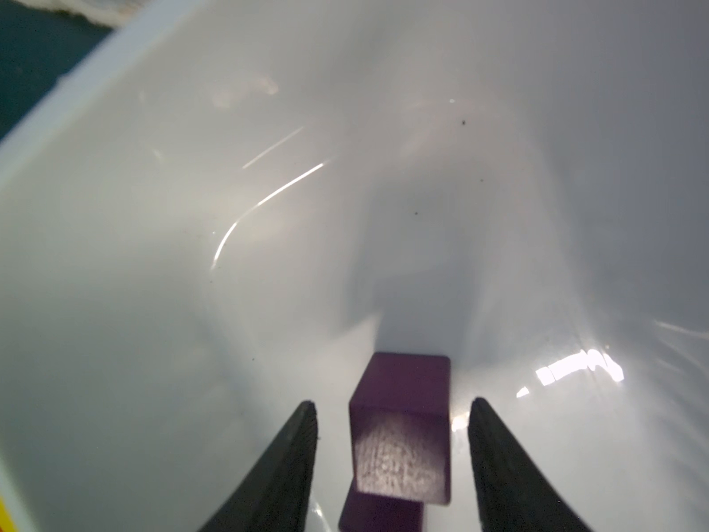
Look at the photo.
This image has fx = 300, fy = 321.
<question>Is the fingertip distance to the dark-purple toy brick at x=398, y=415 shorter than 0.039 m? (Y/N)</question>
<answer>Y.</answer>
